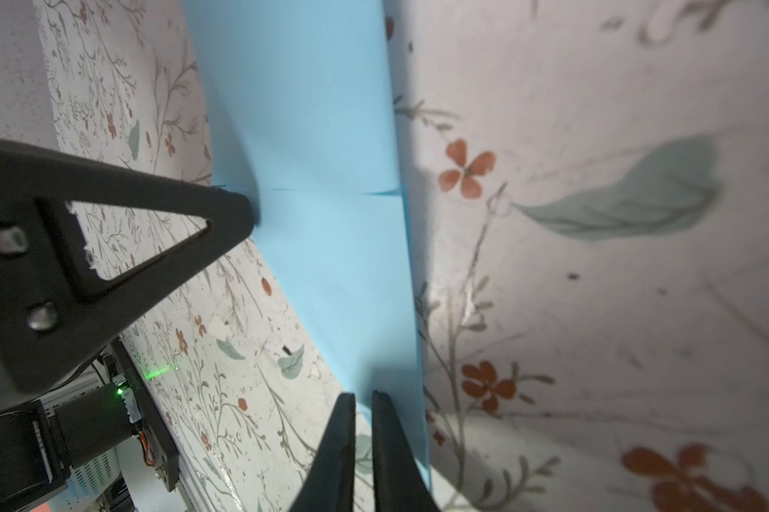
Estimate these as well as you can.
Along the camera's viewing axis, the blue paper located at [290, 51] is 0.087 m out.
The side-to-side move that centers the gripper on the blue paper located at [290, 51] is 0.021 m to the left.
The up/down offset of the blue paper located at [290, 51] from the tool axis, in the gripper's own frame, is 0.097 m up.
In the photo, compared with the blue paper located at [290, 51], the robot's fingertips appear lower.
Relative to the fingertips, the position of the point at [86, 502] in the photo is lower.
